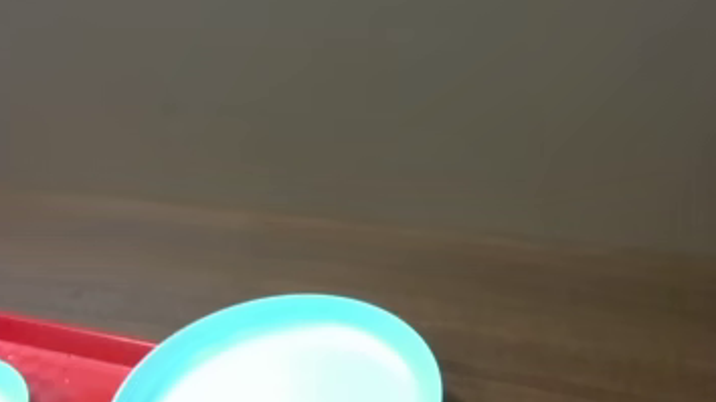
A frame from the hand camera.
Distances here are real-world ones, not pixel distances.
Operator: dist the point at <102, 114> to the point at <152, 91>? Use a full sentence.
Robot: The Euclidean distance from the point at <102, 114> to the point at <152, 91> measures 7.3 cm.
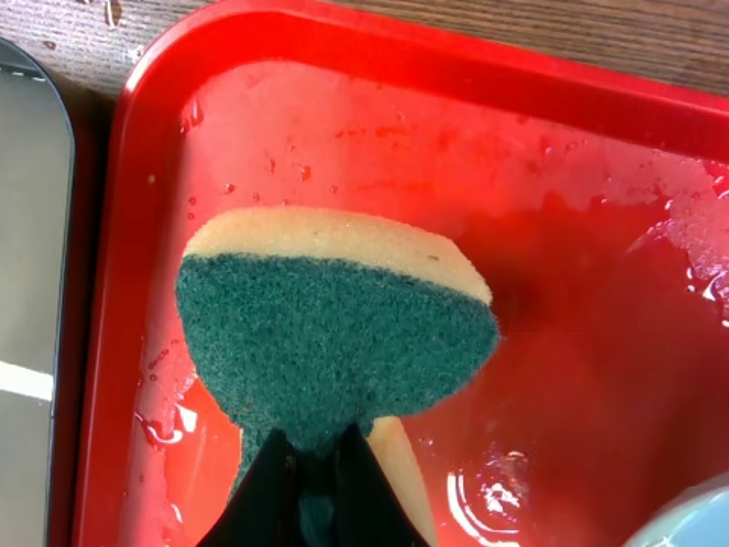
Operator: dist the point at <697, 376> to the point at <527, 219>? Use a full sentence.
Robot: The Euclidean distance from the point at <697, 376> to the point at <527, 219> measures 9.0 cm.
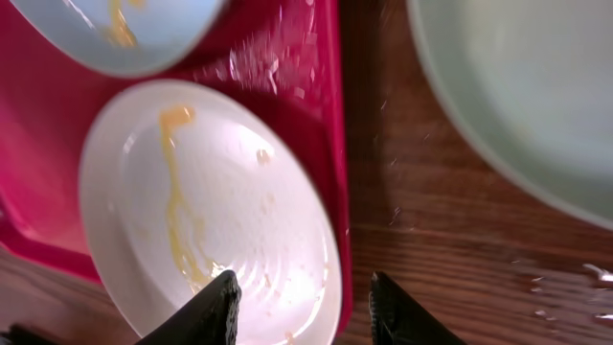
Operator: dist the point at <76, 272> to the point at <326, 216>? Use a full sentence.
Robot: The Euclidean distance from the point at <76, 272> to the point at <326, 216> measures 28.0 cm.
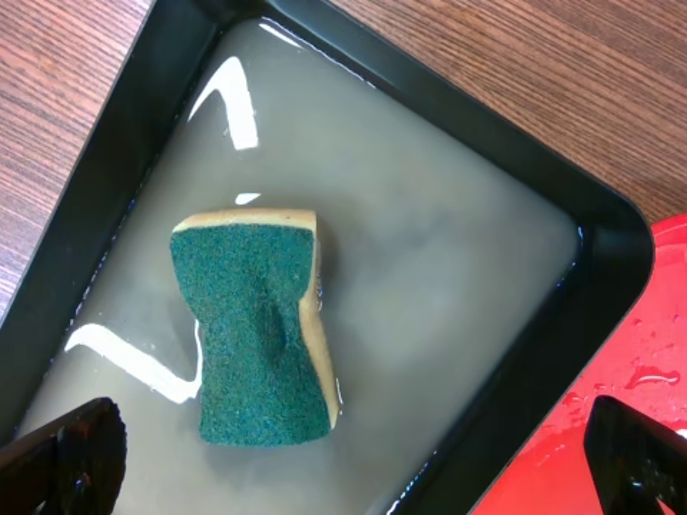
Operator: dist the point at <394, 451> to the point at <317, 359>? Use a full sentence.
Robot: The Euclidean distance from the point at <394, 451> to the point at <317, 359> measures 7.3 cm.
